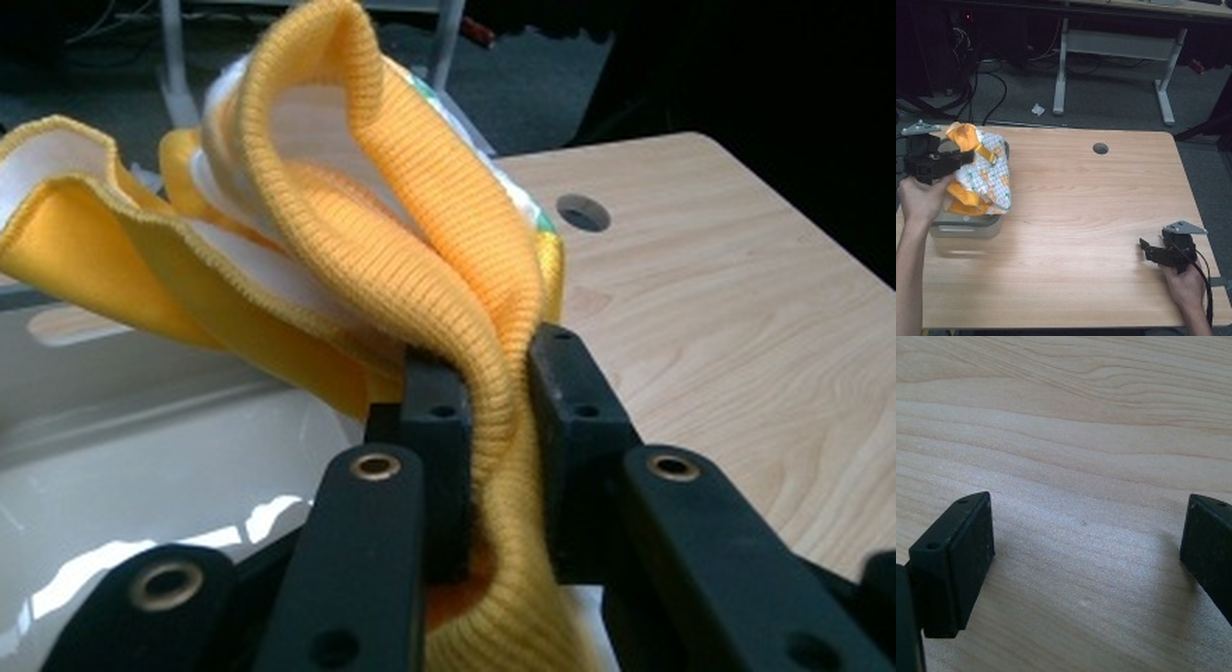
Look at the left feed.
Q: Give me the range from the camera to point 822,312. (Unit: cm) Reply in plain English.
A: The z-distance from the camera to point 822,312 is 51.8 cm.
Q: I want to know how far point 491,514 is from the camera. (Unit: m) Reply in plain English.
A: The camera is separated from point 491,514 by 0.085 m.
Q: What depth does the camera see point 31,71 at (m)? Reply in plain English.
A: The range from the camera to point 31,71 is 1.444 m.
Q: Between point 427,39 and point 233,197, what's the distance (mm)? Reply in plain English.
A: A string stretched from point 427,39 to point 233,197 would measure 2215 mm.
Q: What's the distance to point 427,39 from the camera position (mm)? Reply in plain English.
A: Point 427,39 lies at roughly 2083 mm from the camera.
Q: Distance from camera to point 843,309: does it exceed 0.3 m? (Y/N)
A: Y.
